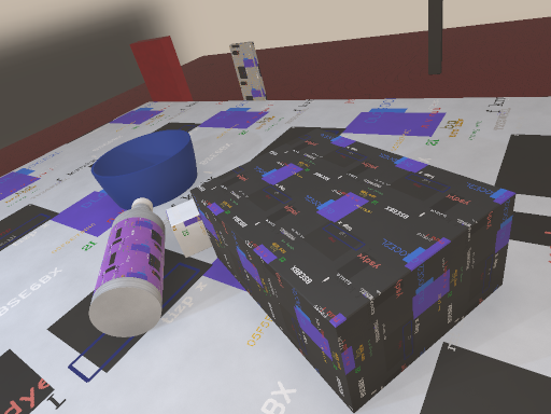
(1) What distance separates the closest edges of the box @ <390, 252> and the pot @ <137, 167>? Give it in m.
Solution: 0.192
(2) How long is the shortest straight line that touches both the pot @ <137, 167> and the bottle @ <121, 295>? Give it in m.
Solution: 0.044
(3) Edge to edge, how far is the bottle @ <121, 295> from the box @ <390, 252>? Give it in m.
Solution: 0.060
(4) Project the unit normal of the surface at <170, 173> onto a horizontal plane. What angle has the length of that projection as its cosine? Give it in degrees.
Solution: 8
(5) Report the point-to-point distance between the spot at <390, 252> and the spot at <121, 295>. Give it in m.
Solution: 0.261
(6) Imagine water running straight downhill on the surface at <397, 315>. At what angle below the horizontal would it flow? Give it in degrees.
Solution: 90
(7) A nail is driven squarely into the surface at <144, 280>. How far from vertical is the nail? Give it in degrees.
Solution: 53
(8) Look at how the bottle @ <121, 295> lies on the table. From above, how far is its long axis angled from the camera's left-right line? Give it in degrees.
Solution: 77
